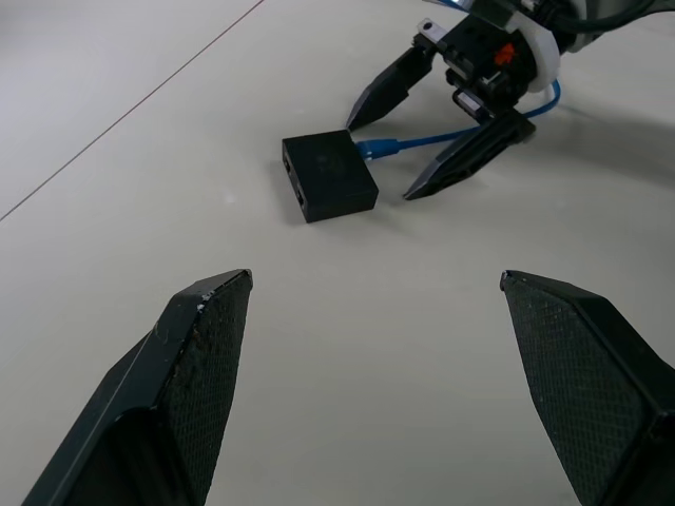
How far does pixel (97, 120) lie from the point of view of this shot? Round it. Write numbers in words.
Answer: twenty-six centimetres
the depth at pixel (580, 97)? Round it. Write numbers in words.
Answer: thirty-three centimetres
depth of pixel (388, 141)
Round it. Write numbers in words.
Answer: twenty-six centimetres
